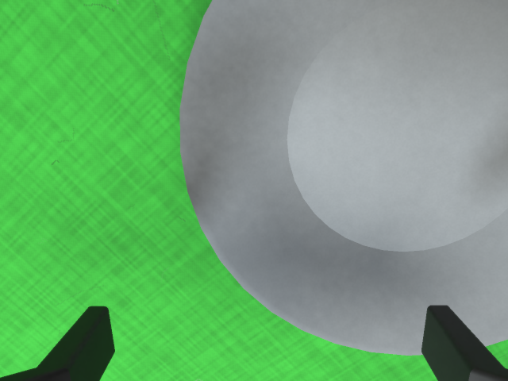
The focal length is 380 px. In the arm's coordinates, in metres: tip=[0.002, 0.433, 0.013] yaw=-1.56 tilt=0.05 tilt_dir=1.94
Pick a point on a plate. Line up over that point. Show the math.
Plate: pixel (355, 161)
Where the gripper would land: (269, 273)
Error right in the image ≈ 0.031 m
Error up in the image ≈ 0.039 m
Image right, in the arm's axes = (cos(yaw), sin(yaw)) = (cos(-1.56), sin(-1.56)) = (0.011, -1.000)
Image up, in the arm's axes = (-sin(yaw), cos(yaw)) = (1.000, 0.011)
Move = error right × image right + error up × image up = 0.031 × (0.011, -1.000) + 0.039 × (1.000, 0.011) = (0.039, -0.031) m
Target = tip + move = (0.002, 0.433) + (0.039, -0.031) = (0.041, 0.402) m
Distance to move = √(0.039² + (-0.031)²) = 0.050 m
Lined up before moving (within 0.02 m)? 0.050 ≥ 0.02, so no
